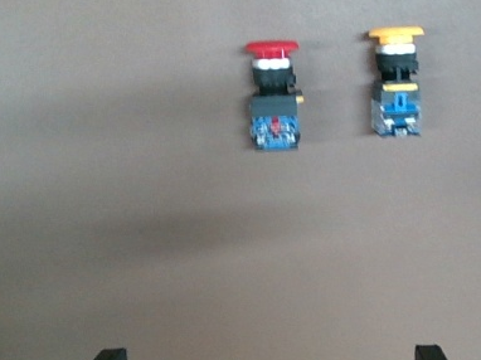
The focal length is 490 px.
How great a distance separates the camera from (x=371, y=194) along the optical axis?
0.387 m

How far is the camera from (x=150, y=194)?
400 millimetres

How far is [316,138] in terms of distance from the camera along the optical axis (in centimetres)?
37.9

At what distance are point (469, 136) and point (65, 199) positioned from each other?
327mm

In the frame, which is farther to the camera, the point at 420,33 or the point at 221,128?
the point at 221,128

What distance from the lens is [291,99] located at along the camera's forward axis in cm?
34.9

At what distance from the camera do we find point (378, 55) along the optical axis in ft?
1.117

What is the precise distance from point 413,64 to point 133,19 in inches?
8.06

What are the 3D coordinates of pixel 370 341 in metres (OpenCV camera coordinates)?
(0.116, 0.144, 0.422)

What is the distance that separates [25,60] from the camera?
1.246 feet

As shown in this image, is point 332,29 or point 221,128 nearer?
point 332,29

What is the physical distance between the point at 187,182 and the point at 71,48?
0.130 metres

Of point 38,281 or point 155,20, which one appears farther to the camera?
point 38,281

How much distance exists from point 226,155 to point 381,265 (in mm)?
160

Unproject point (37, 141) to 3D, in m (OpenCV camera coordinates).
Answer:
(-0.154, -0.029, 0.395)

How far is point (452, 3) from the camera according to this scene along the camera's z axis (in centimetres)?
34.5

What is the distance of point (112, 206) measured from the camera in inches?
15.93

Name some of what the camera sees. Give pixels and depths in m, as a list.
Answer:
- orange-yellow cap (398, 82): 0.334 m
